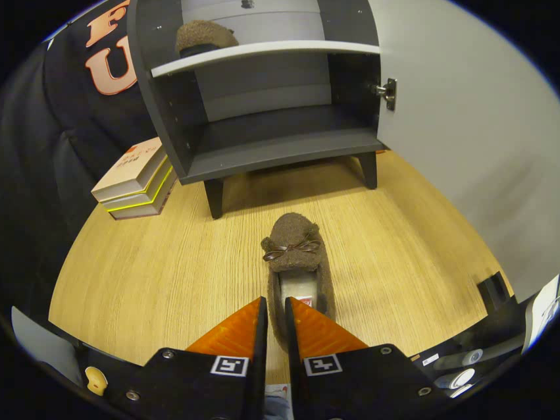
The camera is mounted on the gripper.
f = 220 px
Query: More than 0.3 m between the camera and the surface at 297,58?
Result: yes
